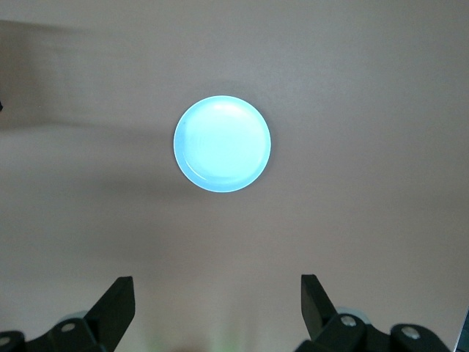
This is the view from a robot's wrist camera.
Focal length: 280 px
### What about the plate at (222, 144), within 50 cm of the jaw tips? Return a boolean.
True

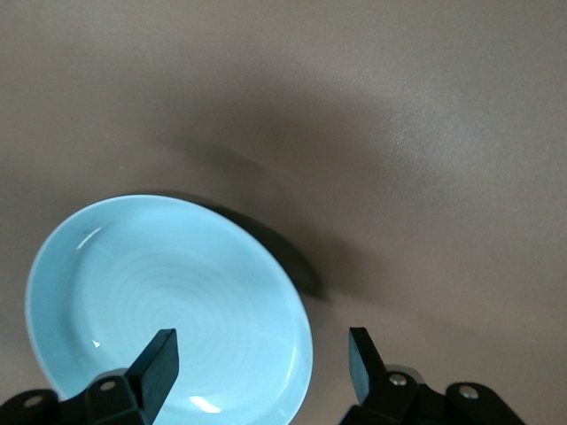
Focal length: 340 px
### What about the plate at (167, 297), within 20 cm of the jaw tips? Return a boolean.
True

